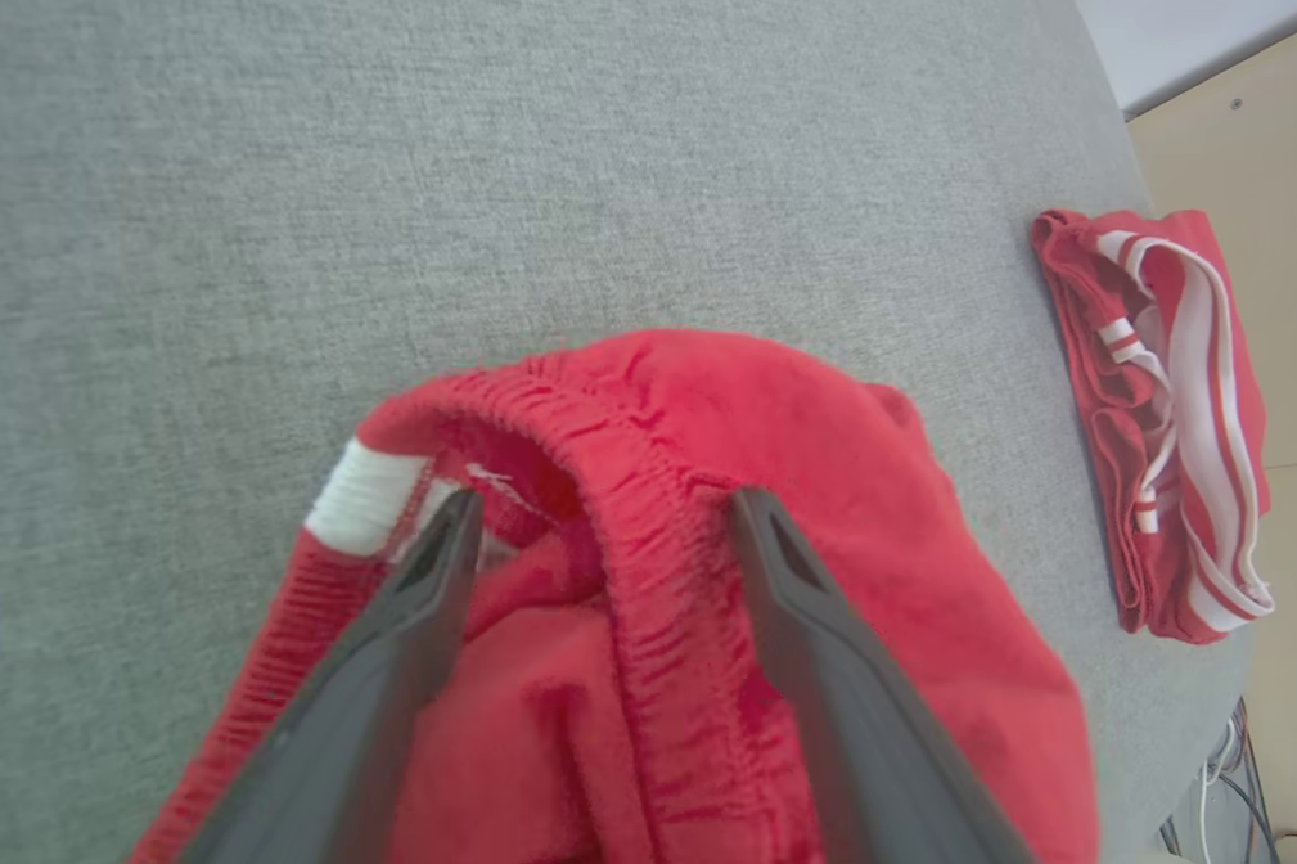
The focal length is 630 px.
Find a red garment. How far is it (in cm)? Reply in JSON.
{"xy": [1170, 400], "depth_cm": 22.3}
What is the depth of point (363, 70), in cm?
12.4
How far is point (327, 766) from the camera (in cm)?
6.3
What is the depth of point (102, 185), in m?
0.099
